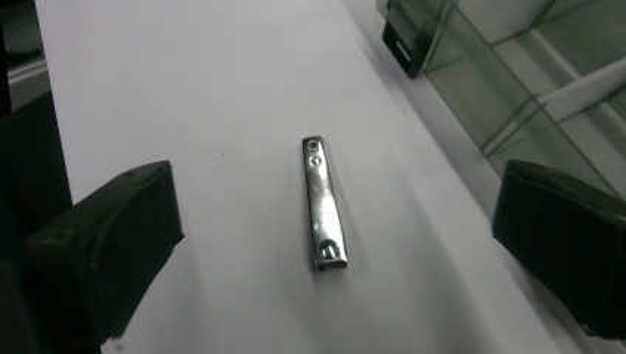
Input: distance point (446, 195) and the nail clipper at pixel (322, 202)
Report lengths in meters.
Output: 0.052 m
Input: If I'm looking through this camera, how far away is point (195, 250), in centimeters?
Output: 13.0 cm
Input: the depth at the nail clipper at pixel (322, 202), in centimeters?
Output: 12.9 cm
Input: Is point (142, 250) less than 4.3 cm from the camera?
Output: No
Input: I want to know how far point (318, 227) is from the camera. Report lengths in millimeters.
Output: 125 mm
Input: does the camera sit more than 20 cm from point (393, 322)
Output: No
